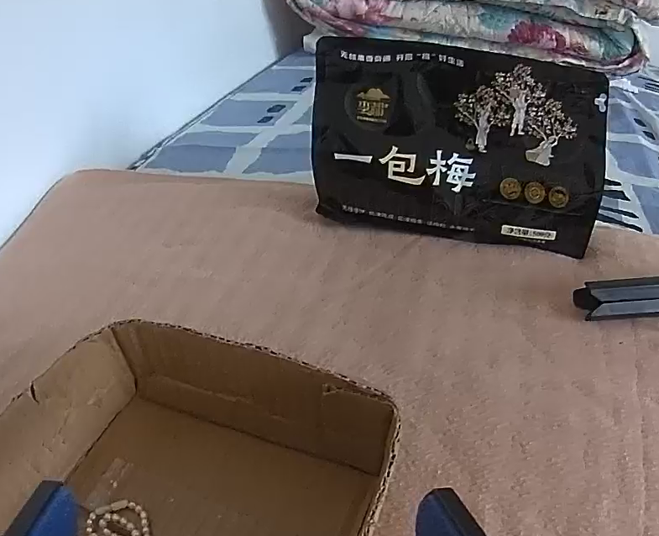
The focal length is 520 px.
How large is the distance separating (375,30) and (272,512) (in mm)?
935

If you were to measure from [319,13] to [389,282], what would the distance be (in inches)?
29.85

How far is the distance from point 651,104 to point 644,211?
0.52m

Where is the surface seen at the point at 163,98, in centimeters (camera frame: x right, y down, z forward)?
(-22.9, -25.1, 69.3)

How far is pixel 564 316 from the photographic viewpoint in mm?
345

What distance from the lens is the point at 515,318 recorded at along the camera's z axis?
0.34 metres

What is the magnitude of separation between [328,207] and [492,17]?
704 millimetres

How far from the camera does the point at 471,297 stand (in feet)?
1.19

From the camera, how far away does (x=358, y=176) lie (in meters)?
0.41

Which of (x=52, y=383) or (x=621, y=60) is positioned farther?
(x=621, y=60)

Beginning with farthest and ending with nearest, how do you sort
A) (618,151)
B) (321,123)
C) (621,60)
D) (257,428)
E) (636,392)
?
(621,60), (618,151), (321,123), (636,392), (257,428)

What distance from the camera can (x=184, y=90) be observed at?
0.74m

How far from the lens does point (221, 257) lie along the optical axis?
16.07 inches

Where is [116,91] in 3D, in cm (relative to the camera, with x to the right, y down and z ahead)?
(-26.0, -23.5, 59.4)

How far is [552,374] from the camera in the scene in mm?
302

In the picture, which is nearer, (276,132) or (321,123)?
(321,123)

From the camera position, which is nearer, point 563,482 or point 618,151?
point 563,482

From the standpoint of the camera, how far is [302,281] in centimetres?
38.3

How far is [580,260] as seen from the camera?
396 mm

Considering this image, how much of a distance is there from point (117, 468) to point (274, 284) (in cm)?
18.0

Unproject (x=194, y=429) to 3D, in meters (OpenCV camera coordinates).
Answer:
(-0.073, 0.088, 0.267)

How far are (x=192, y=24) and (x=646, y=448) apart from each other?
0.79 metres

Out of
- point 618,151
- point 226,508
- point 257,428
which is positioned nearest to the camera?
point 226,508
